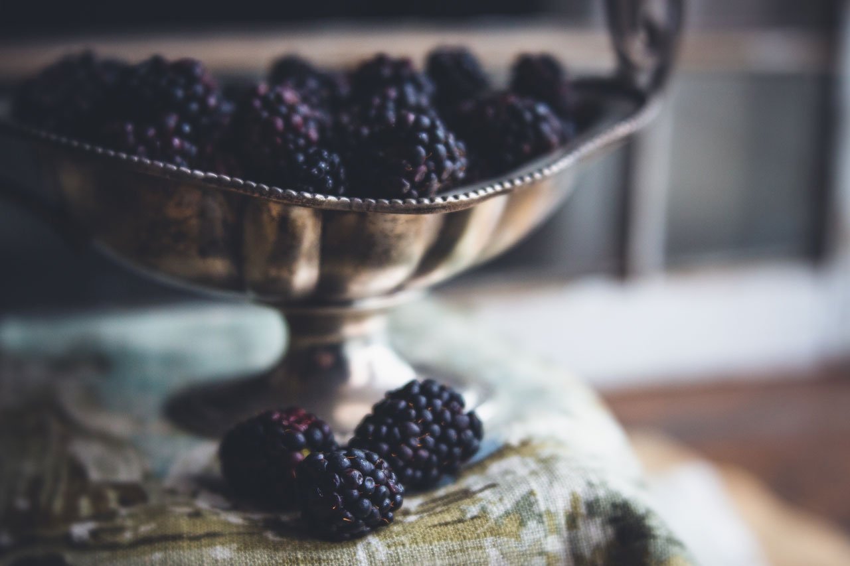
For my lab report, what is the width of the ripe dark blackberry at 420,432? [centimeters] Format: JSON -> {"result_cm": 2.2}
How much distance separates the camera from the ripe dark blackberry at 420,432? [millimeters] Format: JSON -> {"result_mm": 242}
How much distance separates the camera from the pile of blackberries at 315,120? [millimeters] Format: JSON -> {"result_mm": 248}
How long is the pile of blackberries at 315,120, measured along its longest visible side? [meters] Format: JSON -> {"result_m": 0.119}
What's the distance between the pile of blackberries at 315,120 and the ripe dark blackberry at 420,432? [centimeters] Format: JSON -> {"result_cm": 6.8}
